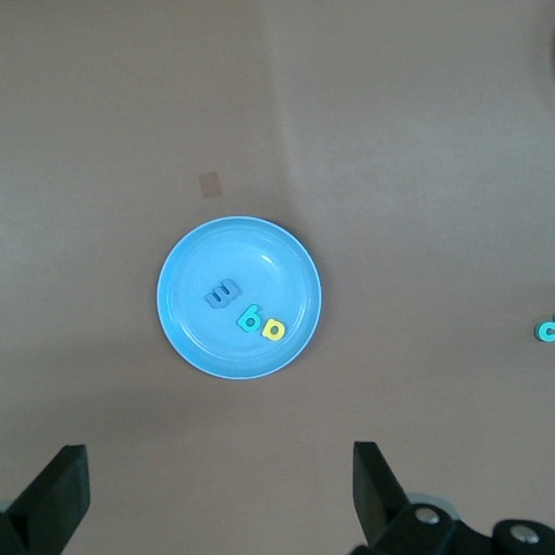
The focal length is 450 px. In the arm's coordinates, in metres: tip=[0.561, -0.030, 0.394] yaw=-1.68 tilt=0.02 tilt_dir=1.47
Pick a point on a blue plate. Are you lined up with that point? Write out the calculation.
Blue plate: pixel (238, 286)
Going straight down, the gripper lands at: (250, 304)
Offset right in the picture ≈ -0.014 m
Offset up in the picture ≈ 0.023 m
Picture right, in the arm's axes = (cos(yaw), sin(yaw)) = (cos(-1.68), sin(-1.68)) = (-0.109, -0.994)
Picture up, in the arm's axes = (-sin(yaw), cos(yaw)) = (0.994, -0.109)
Move = offset right × picture right + offset up × picture up = -0.014 × (-0.109, -0.994) + 0.023 × (0.994, -0.109) = (0.024, 0.011) m
New position = tip + move = (0.561, -0.030) + (0.024, 0.011) = (0.585, -0.019) m
Distance to move = √(0.024² + 0.011²) = 0.026 m
Lined up (within 0.02 m)? 0.026 ≥ 0.02, so no
